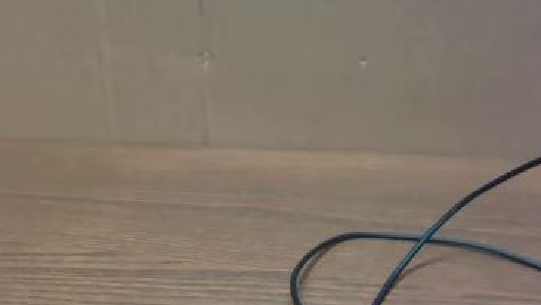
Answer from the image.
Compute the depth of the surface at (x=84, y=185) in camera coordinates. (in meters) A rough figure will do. 0.55 meters
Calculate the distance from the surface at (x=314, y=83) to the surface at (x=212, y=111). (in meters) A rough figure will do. 0.14 meters
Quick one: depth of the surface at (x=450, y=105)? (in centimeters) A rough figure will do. 60 centimeters
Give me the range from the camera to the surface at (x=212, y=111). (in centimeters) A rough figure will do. 63 centimeters
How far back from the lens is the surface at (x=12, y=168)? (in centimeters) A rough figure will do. 59 centimeters
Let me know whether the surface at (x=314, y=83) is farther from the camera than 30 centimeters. yep
